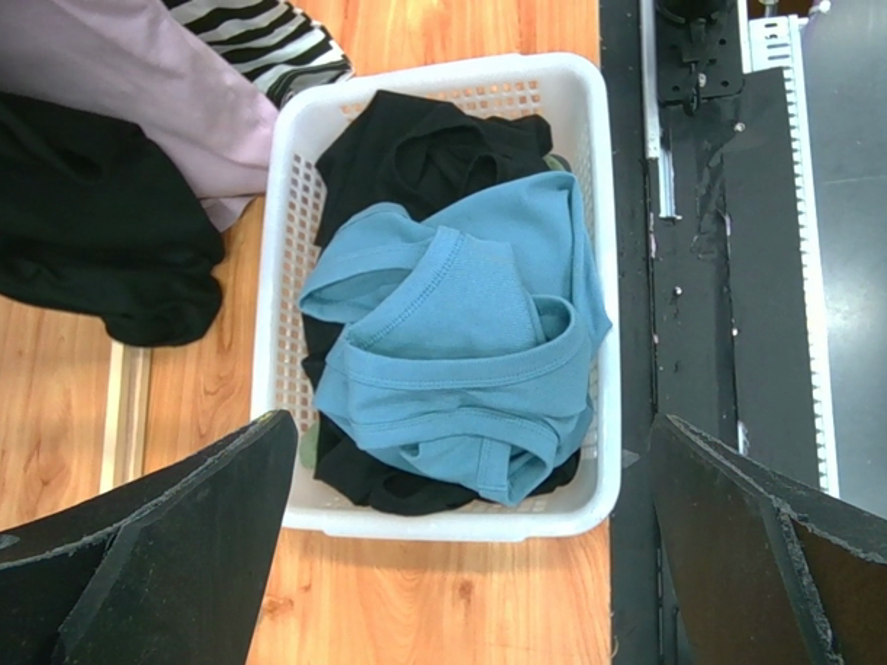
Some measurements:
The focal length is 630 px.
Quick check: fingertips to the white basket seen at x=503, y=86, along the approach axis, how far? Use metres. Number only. 0.387
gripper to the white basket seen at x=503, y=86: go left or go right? right
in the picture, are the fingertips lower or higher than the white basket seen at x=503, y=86 lower
